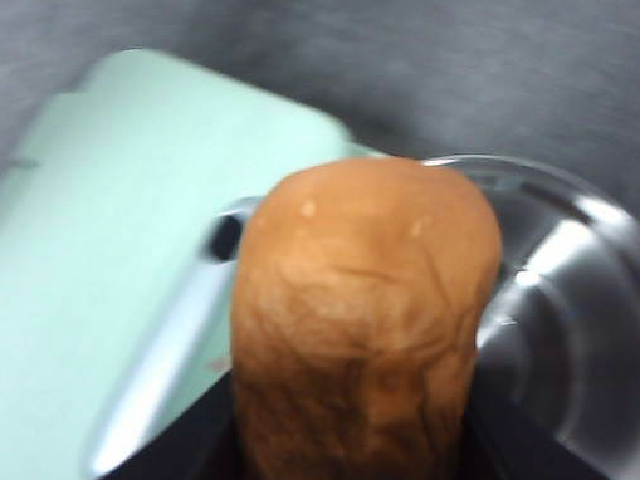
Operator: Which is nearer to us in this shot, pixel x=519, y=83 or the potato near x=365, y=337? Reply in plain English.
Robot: Out of pixel x=519, y=83 and the potato near x=365, y=337, closest to the camera is the potato near x=365, y=337.
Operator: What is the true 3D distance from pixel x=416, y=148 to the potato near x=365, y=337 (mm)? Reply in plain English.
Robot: The segment joining pixel x=416, y=148 and the potato near x=365, y=337 has a length of 323 millimetres.
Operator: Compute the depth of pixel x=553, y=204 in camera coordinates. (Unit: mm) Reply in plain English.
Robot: The depth of pixel x=553, y=204 is 214 millimetres.
